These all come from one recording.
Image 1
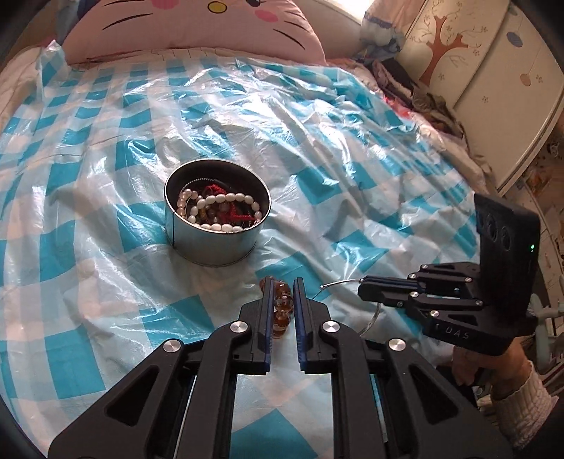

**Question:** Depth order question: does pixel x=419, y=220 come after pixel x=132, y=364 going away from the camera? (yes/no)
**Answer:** yes

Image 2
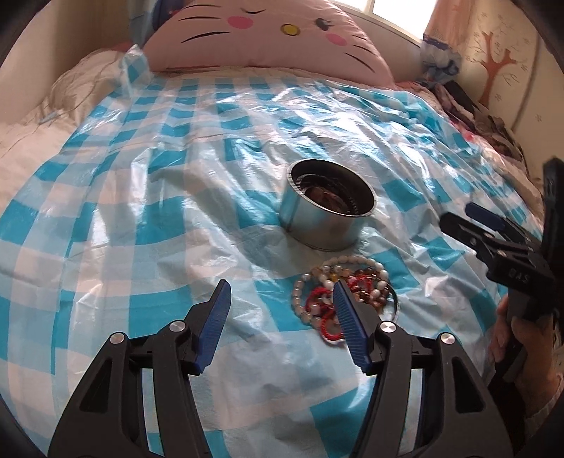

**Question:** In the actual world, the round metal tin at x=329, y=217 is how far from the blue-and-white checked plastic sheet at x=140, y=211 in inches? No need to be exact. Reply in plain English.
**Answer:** The blue-and-white checked plastic sheet at x=140, y=211 lies at a distance from the round metal tin at x=329, y=217 of about 8 inches.

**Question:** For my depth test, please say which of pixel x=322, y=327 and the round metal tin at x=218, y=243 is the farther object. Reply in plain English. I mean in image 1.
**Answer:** Between pixel x=322, y=327 and the round metal tin at x=218, y=243, the more distant from the lens is the round metal tin at x=218, y=243.

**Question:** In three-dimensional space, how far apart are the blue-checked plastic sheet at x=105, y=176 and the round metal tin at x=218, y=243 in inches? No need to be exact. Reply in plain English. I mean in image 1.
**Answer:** Going straight from the blue-checked plastic sheet at x=105, y=176 to the round metal tin at x=218, y=243 covers 6 inches.

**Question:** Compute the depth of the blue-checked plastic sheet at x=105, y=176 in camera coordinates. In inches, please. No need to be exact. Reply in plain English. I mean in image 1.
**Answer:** The blue-checked plastic sheet at x=105, y=176 lies at roughly 7 inches from the camera.

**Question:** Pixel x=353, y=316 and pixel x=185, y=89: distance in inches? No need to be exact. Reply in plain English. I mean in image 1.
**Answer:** Pixel x=353, y=316 and pixel x=185, y=89 sit about 21 inches from each other.

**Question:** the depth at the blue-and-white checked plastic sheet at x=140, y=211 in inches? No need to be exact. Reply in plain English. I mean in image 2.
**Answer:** The blue-and-white checked plastic sheet at x=140, y=211 appears at a camera distance of 8 inches.

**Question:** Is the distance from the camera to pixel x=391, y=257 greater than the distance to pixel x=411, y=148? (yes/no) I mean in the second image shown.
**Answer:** no

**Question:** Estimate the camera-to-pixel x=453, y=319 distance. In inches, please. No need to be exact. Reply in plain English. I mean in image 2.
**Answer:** Relative to the camera, pixel x=453, y=319 sits at a depth of 6 inches.

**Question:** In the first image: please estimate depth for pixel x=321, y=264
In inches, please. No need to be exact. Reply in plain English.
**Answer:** Seen from the camera, pixel x=321, y=264 lies at a depth of 9 inches.

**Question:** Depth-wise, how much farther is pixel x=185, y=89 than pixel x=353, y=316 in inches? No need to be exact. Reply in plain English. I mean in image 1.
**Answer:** From the camera, pixel x=185, y=89 is more distant than pixel x=353, y=316 by 8 inches.

